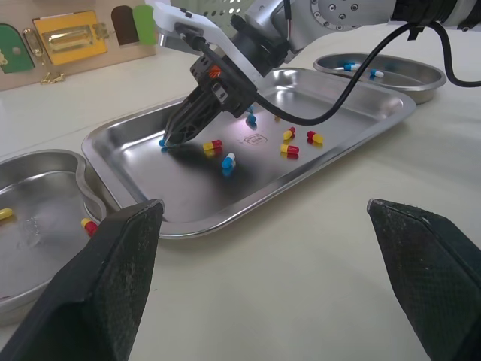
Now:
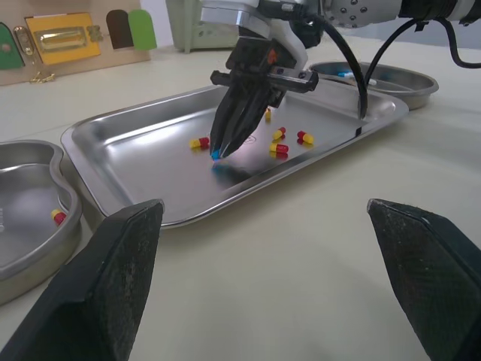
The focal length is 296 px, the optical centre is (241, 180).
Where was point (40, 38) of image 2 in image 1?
[48, 39]
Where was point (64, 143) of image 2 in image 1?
[85, 151]
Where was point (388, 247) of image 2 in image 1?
on the gripper
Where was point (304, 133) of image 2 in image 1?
[313, 133]
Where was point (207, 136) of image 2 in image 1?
[220, 138]
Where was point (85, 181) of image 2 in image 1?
[111, 192]
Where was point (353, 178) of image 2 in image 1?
[362, 179]
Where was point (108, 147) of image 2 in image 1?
[125, 152]
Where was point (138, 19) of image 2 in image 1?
[142, 13]
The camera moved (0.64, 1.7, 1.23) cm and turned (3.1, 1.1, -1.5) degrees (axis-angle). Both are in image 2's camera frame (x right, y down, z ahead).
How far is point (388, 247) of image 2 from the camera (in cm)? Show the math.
Match in image 1: it moves with the camera, so can't triangulate
Estimated depth: about 9.0 cm
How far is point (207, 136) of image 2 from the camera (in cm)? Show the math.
Match in image 1: (220, 138)
Lens distortion: small
Corrected for the turn = (220, 138) rotated by (-3.1, -1.1, 1.5) degrees = (215, 154)
Shift in y = 154 - 136 = 18 px
Pixels from centre = 154 - 180 = -26 px
Depth = (focal length * move down - pixels from centre * move ahead) / shift = (296 * 1.7 - (-26) * 1.23) / 18 = (503.2 - (-31.98)) / 18 = 535.18 / 18 = 29.7 cm
